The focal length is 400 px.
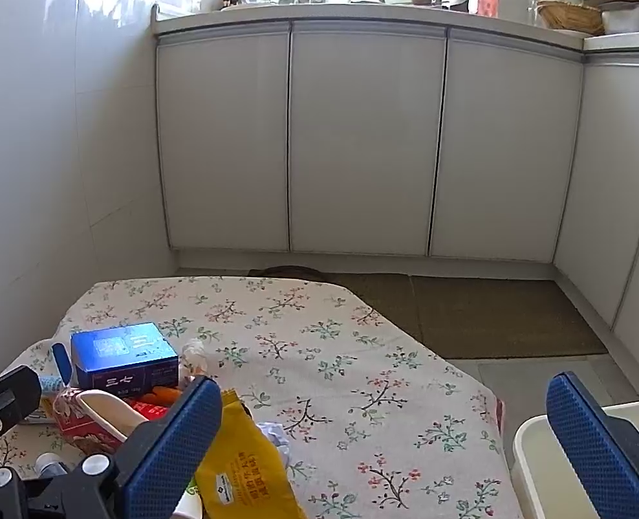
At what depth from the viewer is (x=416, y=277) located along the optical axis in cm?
119.0

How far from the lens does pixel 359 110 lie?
3.245ft

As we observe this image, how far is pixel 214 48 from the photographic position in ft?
3.152

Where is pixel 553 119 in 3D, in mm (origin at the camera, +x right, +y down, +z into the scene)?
(632, -398, 915)

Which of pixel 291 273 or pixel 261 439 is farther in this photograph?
pixel 291 273

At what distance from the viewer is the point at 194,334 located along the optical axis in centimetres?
49.4

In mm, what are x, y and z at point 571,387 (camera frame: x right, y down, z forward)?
(65, 34, 86)

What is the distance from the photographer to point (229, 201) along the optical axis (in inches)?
45.03

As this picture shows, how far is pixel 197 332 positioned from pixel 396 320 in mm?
614

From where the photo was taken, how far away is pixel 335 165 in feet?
3.480

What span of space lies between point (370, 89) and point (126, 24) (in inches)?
26.73

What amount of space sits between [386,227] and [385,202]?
7.3cm

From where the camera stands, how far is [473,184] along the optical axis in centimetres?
103.1

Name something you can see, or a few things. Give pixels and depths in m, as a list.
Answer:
- brown floor mat [495,316]: 0.990 m
- yellow packet [253,487]: 0.241 m

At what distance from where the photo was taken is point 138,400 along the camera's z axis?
365 mm

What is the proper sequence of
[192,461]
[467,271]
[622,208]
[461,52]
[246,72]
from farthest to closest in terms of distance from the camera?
[467,271], [246,72], [461,52], [622,208], [192,461]

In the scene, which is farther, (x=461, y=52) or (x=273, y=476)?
(x=461, y=52)

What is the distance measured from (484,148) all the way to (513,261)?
369 mm
